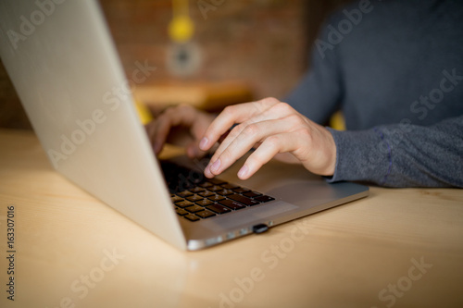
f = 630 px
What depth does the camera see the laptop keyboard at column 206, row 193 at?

74.0 cm

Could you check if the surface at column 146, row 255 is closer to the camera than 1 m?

Yes

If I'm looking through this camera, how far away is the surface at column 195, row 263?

59.7 cm

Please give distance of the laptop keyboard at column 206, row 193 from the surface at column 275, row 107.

14.1 cm

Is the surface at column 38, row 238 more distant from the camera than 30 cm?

Yes

